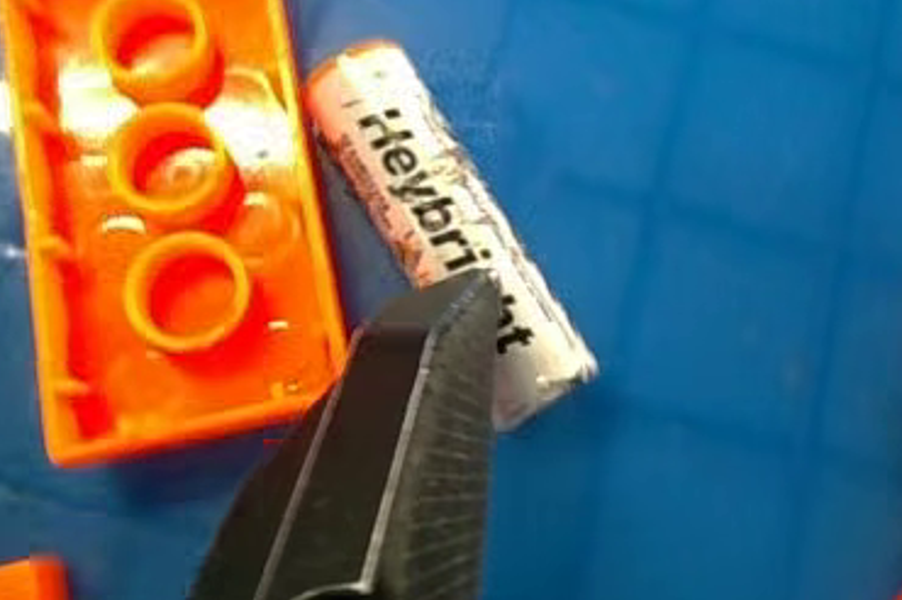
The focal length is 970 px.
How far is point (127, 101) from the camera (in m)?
0.114
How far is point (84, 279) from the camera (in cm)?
10.7
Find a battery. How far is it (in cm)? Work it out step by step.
Location: (383, 128)
Opposite edges: (338, 54), (551, 402)
Span in the image = sqrt((551 - 338)^2 + (402 - 54)^2) = 408 px
Real span ≈ 5.0 cm
Distance from the camera = focal length * real span / span in the image = 970 * 5.0 / 408 = 11.9 cm
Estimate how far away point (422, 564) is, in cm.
6.9
